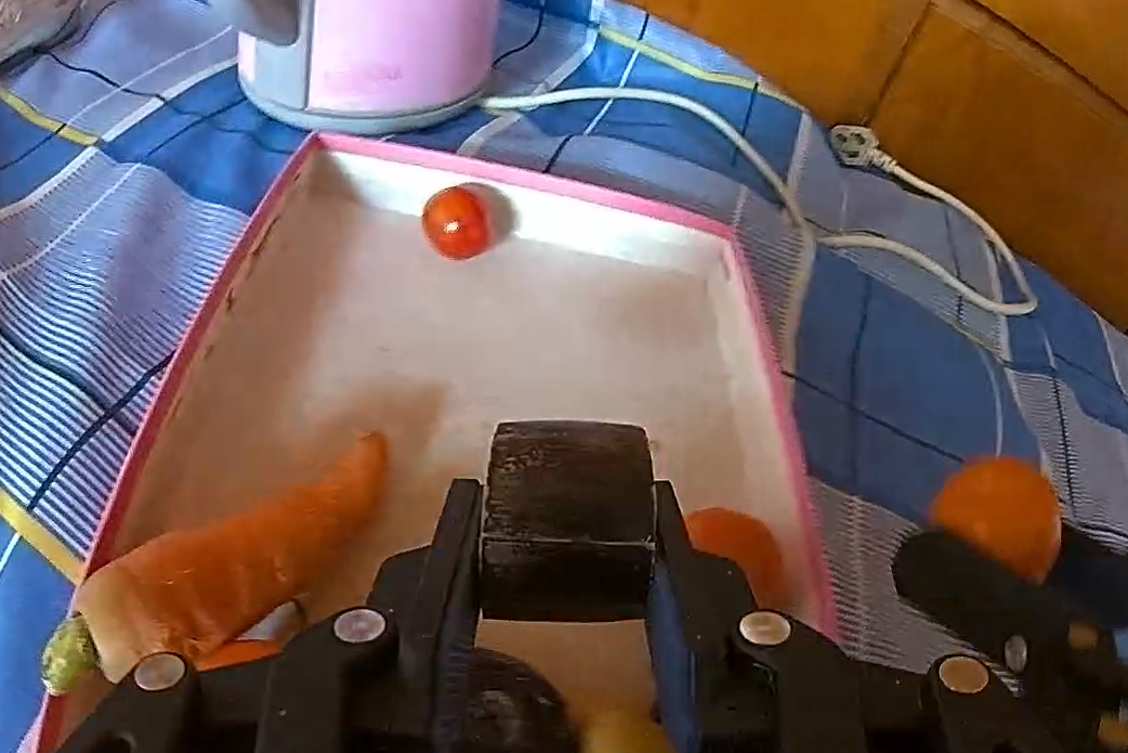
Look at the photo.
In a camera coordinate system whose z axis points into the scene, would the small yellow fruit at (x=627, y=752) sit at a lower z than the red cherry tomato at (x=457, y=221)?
yes
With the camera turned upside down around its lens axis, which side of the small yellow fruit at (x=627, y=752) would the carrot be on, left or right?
right
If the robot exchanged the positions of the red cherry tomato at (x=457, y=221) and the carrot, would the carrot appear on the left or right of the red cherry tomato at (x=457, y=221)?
right
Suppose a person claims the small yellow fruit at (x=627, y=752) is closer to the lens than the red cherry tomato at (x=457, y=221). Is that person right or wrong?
right
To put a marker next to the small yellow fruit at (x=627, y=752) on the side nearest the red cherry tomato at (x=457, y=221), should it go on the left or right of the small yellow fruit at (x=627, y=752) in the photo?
left
